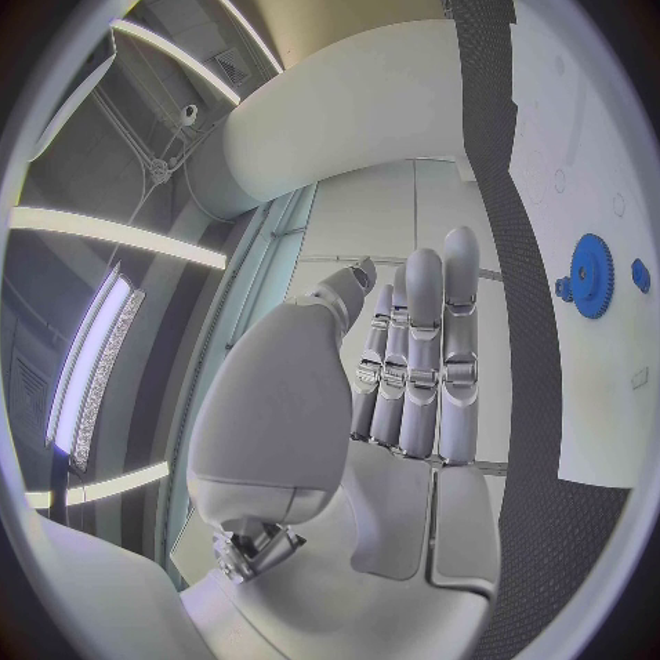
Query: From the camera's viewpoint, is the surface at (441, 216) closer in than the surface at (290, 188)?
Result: Yep
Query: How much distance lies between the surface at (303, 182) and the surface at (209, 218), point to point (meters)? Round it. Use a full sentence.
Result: The actual distance between the surface at (303, 182) and the surface at (209, 218) is close to 1.0m.
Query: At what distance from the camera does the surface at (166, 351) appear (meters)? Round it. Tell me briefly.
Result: The surface at (166, 351) sits 1.2m from the camera.
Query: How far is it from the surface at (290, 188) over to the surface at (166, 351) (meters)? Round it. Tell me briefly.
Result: The surface at (290, 188) and the surface at (166, 351) are 1.5m apart.
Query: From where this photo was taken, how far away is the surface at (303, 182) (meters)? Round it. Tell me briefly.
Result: Measured from the camera, the surface at (303, 182) is 1.4m away.
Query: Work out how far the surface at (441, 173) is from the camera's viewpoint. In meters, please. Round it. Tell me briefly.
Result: The depth at the surface at (441, 173) is 1.3m.
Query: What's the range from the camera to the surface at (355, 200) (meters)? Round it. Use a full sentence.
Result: The surface at (355, 200) has a depth from the camera of 1.4m.
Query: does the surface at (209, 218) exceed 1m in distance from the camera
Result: Yep
